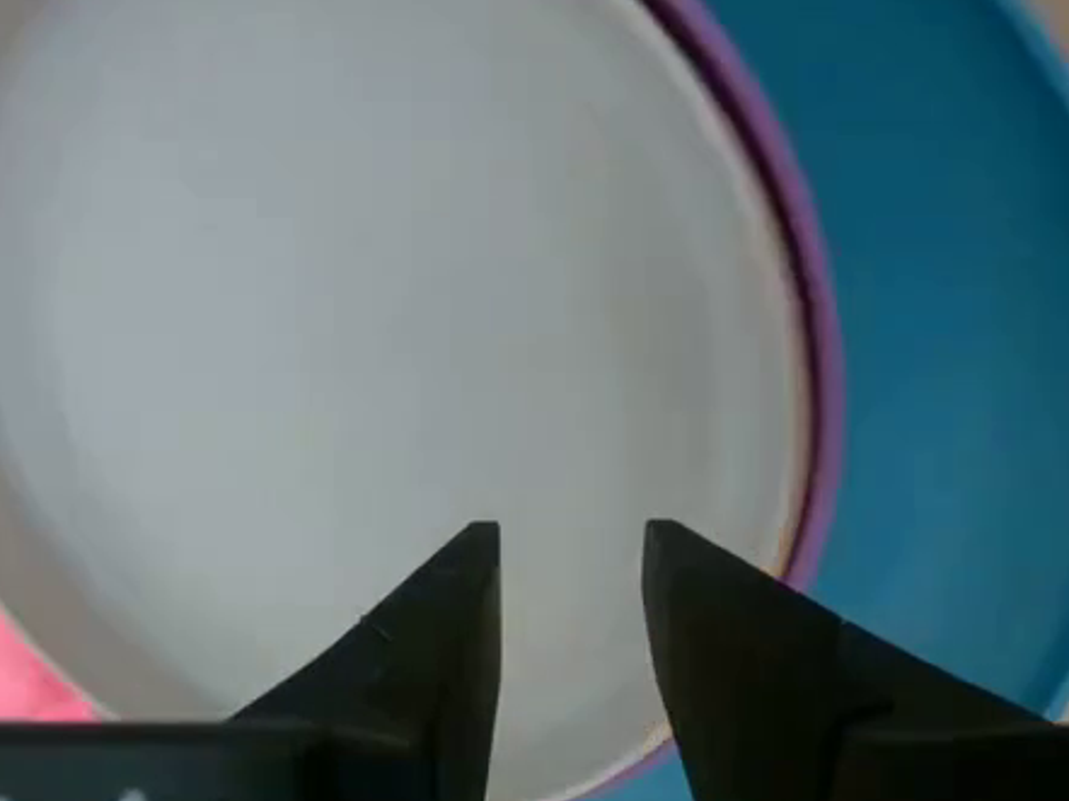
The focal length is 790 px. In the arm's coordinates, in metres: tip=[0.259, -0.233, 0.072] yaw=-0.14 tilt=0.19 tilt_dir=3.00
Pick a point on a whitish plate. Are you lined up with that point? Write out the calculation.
Whitish plate: at (330, 385)
Going straight down, the gripper lands at: (598, 425)
Gap right in the image ≈ -0.061 m
Gap up in the image ≈ 0.004 m
Image right, in the arm's axes = (cos(yaw), sin(yaw)) = (cos(-0.14), sin(-0.14)) = (0.990, -0.140)
Image up, in the arm's axes = (-sin(yaw), cos(yaw)) = (0.140, 0.990)
Move = gap right × image right + gap up × image up = -0.061 × (0.990, -0.140) + 0.004 × (0.140, 0.990) = (-0.060, 0.013) m
New position = tip + move = (0.259, -0.233) + (-0.060, 0.013) = (0.199, -0.220) m
Distance to move = √((-0.060)² + 0.013²) = 0.061 m
Lined up (within 0.02 m)? 0.061 ≥ 0.02, so no
